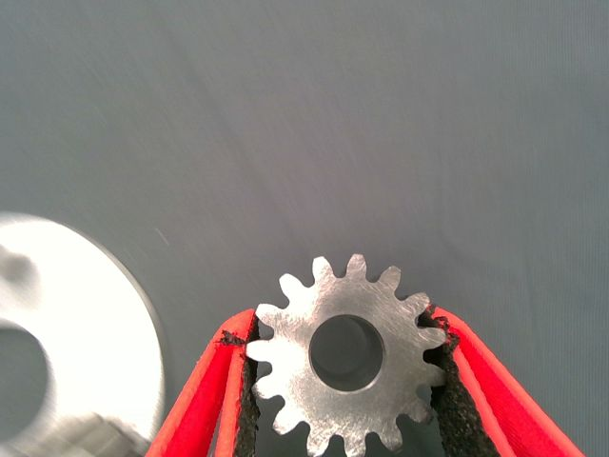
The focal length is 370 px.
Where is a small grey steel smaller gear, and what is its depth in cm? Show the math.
Pixel: (352, 414)
Opposite edges: (247, 352), (421, 357)
Apparent size = √((421 − 247)² + (357 − 352)²) = 174 px
Physical size ≈ 3.5 cm
Depth = focal length × physical size ÷ apparent size = 370 × 3.5 ÷ 174 = 7.4 cm
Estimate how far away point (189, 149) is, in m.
0.148
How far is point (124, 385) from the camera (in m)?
0.148
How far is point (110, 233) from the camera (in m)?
0.149
